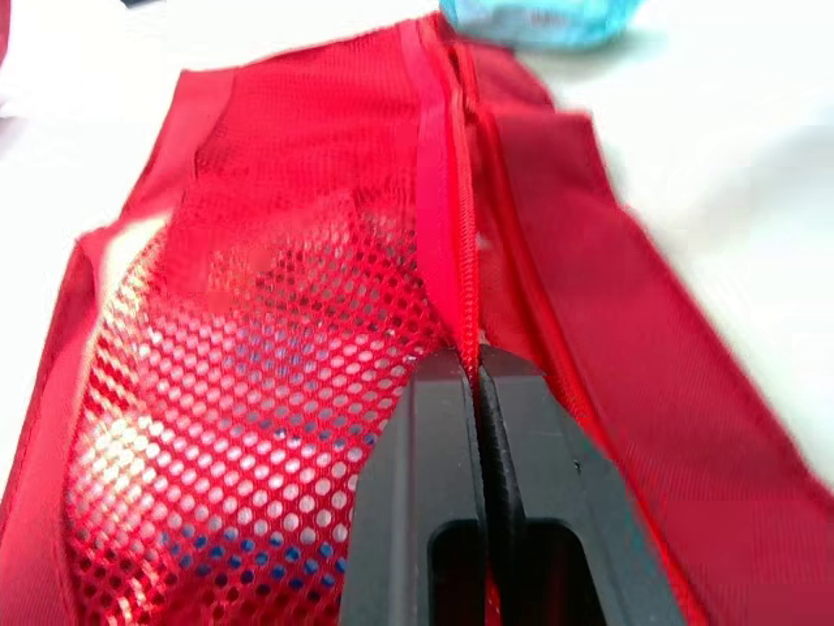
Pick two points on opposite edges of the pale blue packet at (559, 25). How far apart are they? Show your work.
Physical size ≈ 7.8 cm
Endpoints: (451, 25), (627, 25)
Size in the image = 627 - 451 = 176 px
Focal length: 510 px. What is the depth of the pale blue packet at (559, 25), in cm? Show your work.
Depth = focal length × physical size / size in the image = 510 × 7.8 / 176 = 22.6 cm
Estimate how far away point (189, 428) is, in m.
0.10
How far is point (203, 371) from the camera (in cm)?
11.2
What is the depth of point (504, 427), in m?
0.07
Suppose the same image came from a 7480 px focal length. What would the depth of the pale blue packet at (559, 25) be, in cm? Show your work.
Depth = focal length × physical size / size in the image = 7480 × 7.8 / 176 = 331.5 cm
